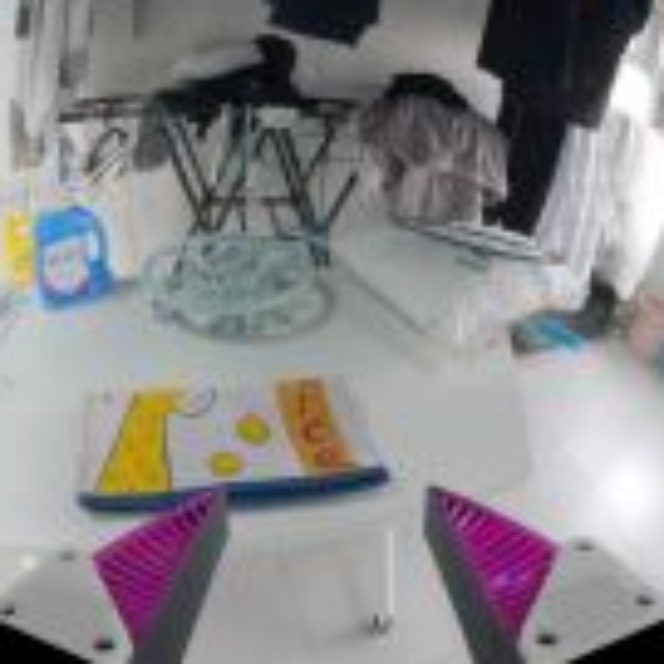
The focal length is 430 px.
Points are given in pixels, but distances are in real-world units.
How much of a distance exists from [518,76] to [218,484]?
1442 mm

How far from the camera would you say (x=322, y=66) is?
1591 millimetres

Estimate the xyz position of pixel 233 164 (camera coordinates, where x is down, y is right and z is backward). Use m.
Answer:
(-0.721, -0.423, -1.728)

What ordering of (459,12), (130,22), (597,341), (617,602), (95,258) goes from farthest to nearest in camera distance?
1. (597,341)
2. (459,12)
3. (130,22)
4. (95,258)
5. (617,602)

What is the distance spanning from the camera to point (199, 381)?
0.594 m

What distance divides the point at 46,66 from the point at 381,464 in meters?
1.217

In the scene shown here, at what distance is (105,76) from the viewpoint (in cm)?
130.6

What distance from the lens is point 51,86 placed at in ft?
2.667

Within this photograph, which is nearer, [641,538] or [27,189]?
[27,189]

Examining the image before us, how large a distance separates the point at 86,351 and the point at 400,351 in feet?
1.711

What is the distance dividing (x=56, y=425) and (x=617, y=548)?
1812 millimetres

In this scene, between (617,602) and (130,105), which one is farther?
(130,105)

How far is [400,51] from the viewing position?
5.366 ft

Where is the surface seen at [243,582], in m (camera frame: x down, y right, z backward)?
(0.718, -0.253, -1.064)

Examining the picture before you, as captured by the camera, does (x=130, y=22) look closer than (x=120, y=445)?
No

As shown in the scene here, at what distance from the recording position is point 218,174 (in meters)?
1.746

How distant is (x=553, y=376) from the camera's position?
84.57 inches

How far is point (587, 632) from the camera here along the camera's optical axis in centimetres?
5.9

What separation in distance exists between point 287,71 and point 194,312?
3.577 ft

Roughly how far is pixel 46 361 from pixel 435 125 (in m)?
1.260

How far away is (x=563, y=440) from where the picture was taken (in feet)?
5.705

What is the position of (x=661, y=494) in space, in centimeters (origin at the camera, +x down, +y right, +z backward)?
(76.0, 154.8, -144.9)

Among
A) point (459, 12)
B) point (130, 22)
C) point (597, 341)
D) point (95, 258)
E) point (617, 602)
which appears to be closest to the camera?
point (617, 602)
